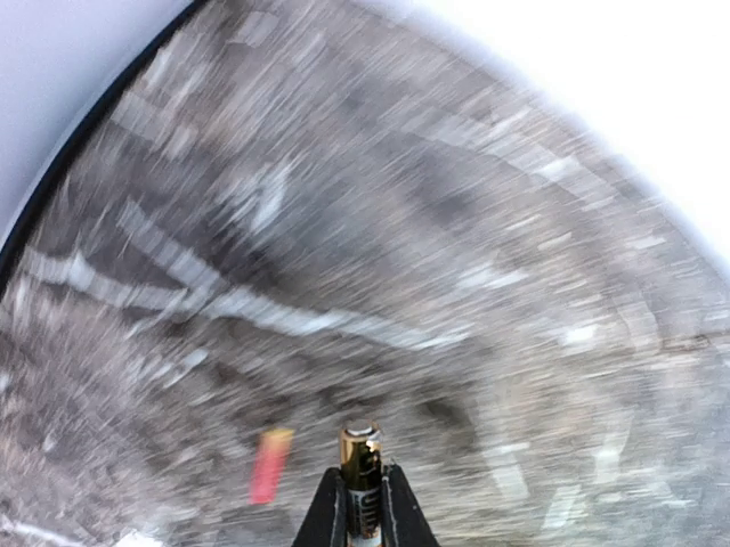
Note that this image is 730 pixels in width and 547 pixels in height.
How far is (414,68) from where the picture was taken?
28.9cm

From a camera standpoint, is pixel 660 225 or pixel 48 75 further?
pixel 660 225

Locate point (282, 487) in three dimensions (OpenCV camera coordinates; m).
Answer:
(-0.040, 0.116, 0.190)

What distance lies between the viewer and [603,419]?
10.68 inches

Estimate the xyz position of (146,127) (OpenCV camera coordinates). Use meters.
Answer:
(-0.133, -0.094, 0.212)

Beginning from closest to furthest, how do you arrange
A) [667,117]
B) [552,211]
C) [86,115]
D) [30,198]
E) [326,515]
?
[326,515]
[30,198]
[86,115]
[552,211]
[667,117]

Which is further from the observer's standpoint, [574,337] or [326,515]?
[574,337]

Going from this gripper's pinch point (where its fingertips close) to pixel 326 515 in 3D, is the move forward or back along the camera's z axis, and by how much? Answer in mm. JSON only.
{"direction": "back", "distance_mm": 25}

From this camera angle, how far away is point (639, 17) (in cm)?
25.0

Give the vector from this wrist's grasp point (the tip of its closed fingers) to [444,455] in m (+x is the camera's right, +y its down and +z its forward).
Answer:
(0.053, 0.058, 0.130)

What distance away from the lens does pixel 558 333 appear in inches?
10.73

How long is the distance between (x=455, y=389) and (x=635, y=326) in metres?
0.22

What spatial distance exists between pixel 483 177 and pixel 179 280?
0.737 ft

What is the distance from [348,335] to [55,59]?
27.0 centimetres

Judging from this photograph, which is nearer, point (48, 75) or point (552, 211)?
point (48, 75)

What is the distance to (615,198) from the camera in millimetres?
339

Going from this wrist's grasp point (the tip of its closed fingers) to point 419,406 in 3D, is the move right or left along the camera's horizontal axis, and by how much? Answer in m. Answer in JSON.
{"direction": "right", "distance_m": 0.036}

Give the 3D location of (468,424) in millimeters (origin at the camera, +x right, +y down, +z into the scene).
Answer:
(72, 96, 232)

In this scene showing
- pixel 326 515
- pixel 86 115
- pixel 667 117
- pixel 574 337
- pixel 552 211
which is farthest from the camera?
pixel 667 117

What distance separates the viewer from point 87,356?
17.4 cm

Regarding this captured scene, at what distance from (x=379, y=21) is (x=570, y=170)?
8.77 inches

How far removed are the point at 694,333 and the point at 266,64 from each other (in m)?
0.54

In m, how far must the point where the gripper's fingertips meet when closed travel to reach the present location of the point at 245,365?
0.12

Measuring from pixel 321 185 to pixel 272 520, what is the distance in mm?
201

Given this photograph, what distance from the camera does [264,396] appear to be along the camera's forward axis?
0.657ft

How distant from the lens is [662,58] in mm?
273

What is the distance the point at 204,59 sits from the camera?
235mm
